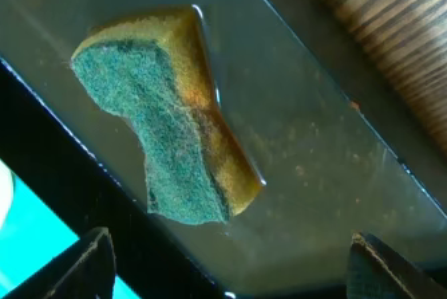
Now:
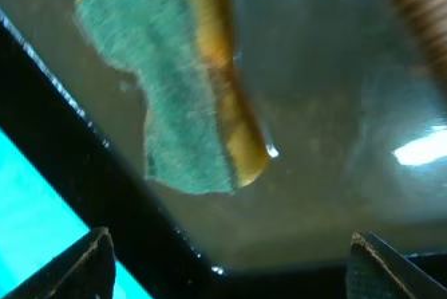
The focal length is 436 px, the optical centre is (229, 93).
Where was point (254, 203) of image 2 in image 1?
[256, 229]
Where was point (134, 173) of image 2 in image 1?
[143, 208]
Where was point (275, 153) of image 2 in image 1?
[264, 182]
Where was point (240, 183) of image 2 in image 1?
[232, 211]
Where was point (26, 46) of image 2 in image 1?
[37, 98]
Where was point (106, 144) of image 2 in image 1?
[117, 182]
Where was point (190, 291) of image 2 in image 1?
out of view
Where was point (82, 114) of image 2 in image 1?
[93, 156]
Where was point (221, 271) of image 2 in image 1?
[234, 296]
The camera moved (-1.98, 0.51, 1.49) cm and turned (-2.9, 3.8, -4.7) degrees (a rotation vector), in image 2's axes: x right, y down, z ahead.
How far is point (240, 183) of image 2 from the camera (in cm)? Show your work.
Same point in image 1: (232, 211)
Lens distortion: small
Corrected for the turn = (232, 211) rotated by (2.9, -3.8, 4.7) degrees = (195, 187)
Parallax in x = 195 - 240 = -45 px
Pixels from centre = 195 - 229 = -34 px
Depth = (focal length * move right - pixels from centre * move ahead) / parallax = (436 * (-1.98) - (-34) * 1.49) / (-45) = (-863.28 - (-50.66)) / (-45) = -812.62 / (-45) = 18.1 cm
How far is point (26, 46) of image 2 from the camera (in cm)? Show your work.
Same point in image 1: (37, 98)
Lens distortion: small
Corrected for the turn = (37, 98) rotated by (2.9, -3.8, 4.7) degrees = (2, 58)
Parallax in x = 2 - 26 = -24 px
Pixels from centre = 2 - 229 = -227 px
Depth = (focal length * move right - pixels from centre * move ahead) / parallax = (436 * (-1.98) - (-227) * 1.49) / (-24) = (-863.28 - (-338.23)) / (-24) = -525.05 / (-24) = 21.9 cm
